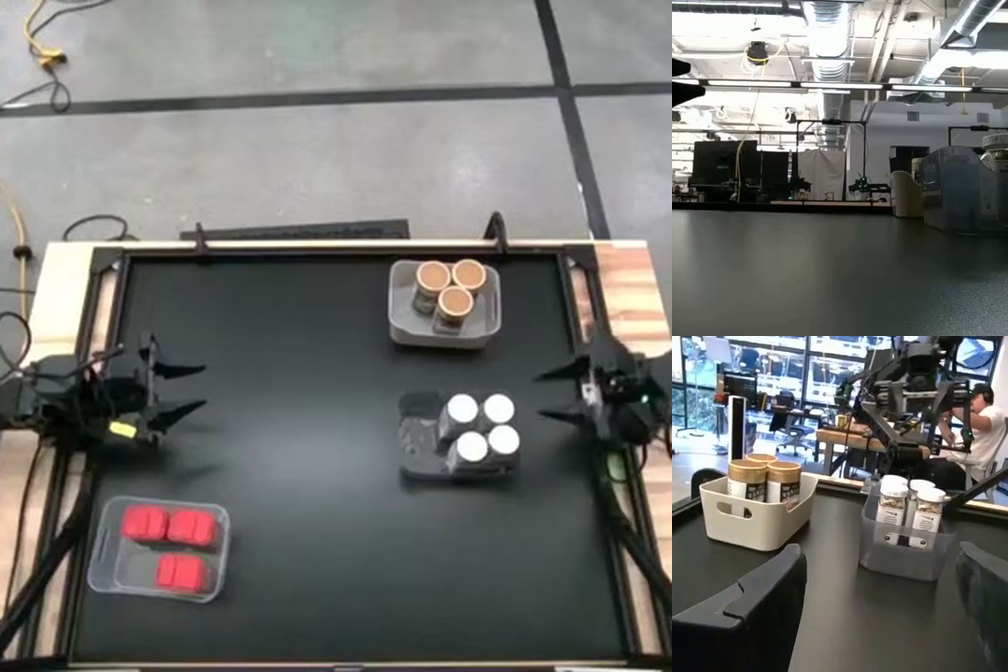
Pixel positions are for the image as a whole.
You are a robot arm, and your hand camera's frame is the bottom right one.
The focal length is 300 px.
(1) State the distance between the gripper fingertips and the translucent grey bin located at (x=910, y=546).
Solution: It's 33.2 centimeters.
